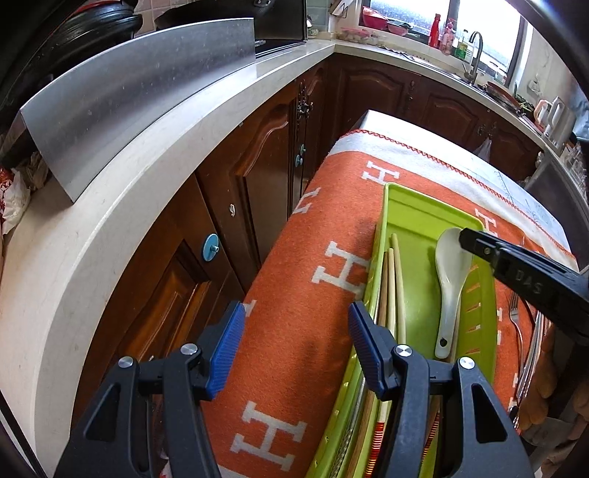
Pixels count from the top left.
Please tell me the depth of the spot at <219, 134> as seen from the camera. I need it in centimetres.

18.8 cm

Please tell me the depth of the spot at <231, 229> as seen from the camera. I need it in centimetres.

33.1 cm

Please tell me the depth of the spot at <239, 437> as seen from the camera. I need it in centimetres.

11.6 cm

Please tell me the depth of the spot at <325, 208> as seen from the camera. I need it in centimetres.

23.2 cm

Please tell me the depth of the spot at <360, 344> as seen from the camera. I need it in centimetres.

9.3 cm

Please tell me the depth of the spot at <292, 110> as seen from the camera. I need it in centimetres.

44.1 cm

